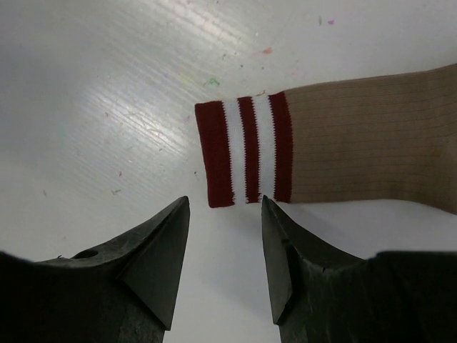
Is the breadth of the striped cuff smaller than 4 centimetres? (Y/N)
N.
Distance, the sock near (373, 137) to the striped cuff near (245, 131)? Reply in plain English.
8.3 centimetres
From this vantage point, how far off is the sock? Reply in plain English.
The sock sits about 17.9 centimetres away.
